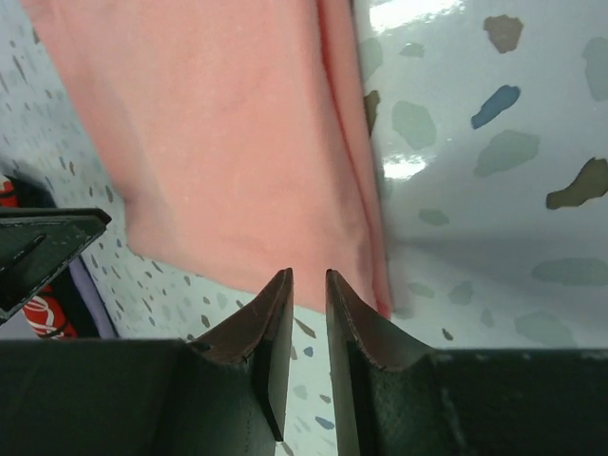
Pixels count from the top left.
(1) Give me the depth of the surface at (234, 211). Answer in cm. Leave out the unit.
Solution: 20.0
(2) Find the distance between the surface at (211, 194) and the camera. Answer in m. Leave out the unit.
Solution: 0.207
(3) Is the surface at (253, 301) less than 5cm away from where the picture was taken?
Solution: no
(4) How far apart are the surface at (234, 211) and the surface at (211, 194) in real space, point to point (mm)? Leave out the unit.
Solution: 19
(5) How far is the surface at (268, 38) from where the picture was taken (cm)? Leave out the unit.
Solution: 14.1
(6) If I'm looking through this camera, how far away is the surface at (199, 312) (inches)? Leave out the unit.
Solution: 12.9
